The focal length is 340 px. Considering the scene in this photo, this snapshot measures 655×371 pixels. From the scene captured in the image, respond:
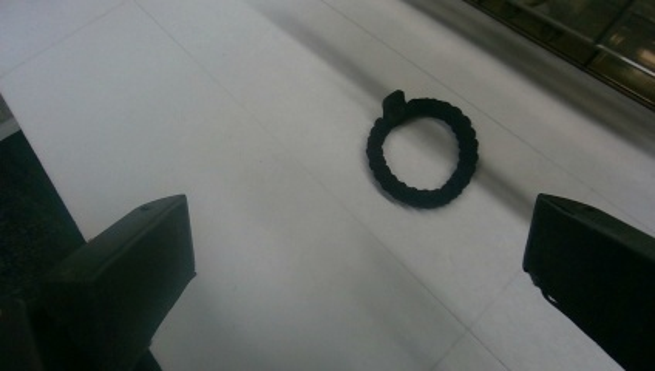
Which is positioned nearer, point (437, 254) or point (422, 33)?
point (437, 254)

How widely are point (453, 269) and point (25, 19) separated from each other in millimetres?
332

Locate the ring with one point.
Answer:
[420,150]

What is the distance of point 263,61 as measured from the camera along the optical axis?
210 mm

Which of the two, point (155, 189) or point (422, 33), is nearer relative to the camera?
point (155, 189)

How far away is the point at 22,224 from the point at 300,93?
0.622 feet

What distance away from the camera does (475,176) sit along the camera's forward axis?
16.8 centimetres

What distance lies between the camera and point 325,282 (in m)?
0.154

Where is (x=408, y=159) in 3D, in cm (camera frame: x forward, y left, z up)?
(17.5, -4.3, 1.4)

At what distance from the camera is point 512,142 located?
173 mm

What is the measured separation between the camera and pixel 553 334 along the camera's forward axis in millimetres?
138

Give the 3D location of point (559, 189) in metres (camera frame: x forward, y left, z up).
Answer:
(0.161, -0.114, -0.002)

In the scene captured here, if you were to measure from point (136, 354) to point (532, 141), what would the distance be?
18.8cm

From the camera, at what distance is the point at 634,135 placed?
0.555 feet

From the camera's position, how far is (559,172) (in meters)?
0.165

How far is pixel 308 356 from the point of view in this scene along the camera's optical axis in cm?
14.3

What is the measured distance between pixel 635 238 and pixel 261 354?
0.135m

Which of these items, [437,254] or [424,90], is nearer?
[437,254]
